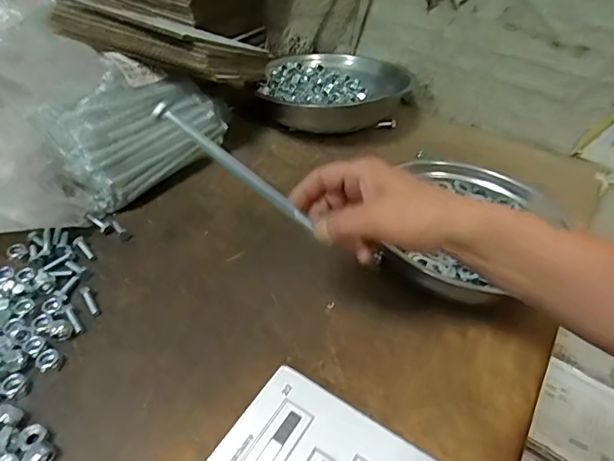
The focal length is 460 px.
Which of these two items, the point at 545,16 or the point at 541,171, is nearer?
the point at 545,16

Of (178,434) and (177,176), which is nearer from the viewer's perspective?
(178,434)

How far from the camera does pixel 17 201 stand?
454 millimetres

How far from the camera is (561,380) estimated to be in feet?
2.96

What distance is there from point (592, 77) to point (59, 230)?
0.73 m

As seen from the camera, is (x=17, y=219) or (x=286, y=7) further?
(x=286, y=7)

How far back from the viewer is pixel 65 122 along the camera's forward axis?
0.51m

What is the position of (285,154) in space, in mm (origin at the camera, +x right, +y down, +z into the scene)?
(-31, -110, 660)

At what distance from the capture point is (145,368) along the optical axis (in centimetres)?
40.1

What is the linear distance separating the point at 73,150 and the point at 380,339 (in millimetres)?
391

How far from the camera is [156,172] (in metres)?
0.55

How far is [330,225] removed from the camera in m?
0.35

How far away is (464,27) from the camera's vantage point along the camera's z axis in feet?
2.27

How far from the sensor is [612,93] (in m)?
0.69

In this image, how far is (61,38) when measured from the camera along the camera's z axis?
1.842 feet

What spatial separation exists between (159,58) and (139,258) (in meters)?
0.25

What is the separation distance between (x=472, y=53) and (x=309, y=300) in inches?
19.48

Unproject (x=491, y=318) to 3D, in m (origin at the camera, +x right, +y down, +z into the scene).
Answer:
(0.182, 0.087, 0.450)

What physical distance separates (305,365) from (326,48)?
63.2 centimetres

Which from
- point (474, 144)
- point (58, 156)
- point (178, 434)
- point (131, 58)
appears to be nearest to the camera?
point (178, 434)

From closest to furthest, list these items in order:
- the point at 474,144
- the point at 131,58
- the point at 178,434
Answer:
the point at 178,434 < the point at 131,58 < the point at 474,144

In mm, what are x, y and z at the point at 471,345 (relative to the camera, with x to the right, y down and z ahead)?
(153, 107, 427)

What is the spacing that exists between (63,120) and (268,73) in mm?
367
